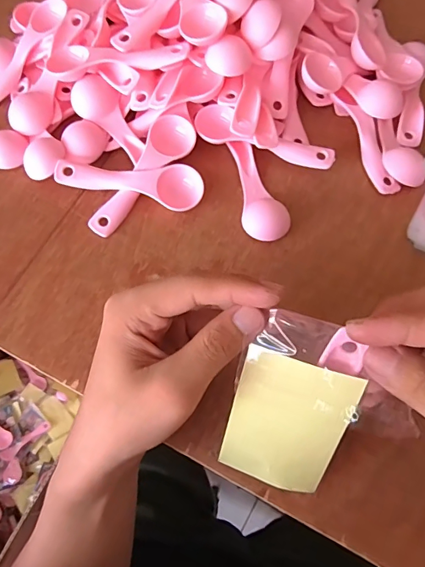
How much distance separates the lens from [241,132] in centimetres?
33.6

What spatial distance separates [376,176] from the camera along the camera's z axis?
0.36 meters

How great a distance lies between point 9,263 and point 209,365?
198mm

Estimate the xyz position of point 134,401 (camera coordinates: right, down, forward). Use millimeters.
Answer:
(-37, 56, 206)

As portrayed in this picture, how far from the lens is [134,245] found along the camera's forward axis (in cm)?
33.5

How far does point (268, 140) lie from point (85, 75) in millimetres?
158

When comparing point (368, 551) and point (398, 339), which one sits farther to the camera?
point (368, 551)

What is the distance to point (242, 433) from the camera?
252 millimetres

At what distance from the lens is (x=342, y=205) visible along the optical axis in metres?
0.36

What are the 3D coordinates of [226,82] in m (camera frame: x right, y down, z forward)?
(0.011, -0.164, 0.351)

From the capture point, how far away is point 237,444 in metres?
0.26

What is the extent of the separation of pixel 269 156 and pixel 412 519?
0.908 ft

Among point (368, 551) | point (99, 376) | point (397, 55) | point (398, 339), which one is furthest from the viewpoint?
point (397, 55)

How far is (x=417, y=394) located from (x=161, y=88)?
0.934 feet

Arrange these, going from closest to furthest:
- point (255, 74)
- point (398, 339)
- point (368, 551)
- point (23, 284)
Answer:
point (398, 339), point (368, 551), point (23, 284), point (255, 74)

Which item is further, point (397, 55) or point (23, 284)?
point (397, 55)

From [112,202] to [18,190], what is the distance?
82 millimetres

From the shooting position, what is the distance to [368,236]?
0.35 metres

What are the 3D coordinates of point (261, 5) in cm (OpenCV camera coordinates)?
(3.7, -21.1, 32.8)

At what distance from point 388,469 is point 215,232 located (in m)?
0.20

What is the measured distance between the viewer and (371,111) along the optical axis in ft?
1.23

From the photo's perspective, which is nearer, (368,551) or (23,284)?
(368,551)

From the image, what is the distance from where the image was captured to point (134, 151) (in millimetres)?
346
